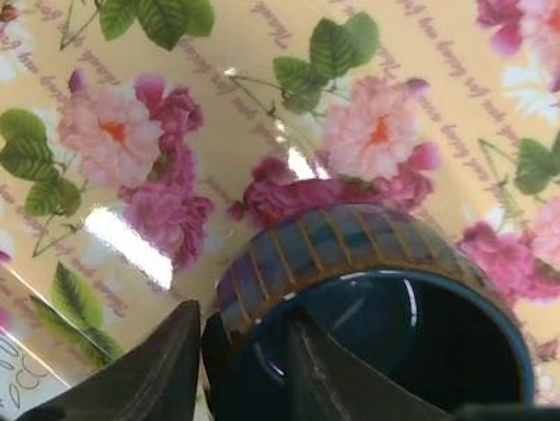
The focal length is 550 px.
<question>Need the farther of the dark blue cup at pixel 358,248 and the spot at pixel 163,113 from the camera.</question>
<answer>the spot at pixel 163,113</answer>
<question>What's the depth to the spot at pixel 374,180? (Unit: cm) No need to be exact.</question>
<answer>18 cm</answer>
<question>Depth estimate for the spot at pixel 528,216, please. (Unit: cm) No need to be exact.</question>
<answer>19 cm</answer>
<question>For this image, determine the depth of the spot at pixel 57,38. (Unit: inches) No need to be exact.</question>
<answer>7 in</answer>
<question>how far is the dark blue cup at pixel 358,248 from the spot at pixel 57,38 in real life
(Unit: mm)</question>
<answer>112 mm</answer>
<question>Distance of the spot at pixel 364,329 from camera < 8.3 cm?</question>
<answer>no</answer>
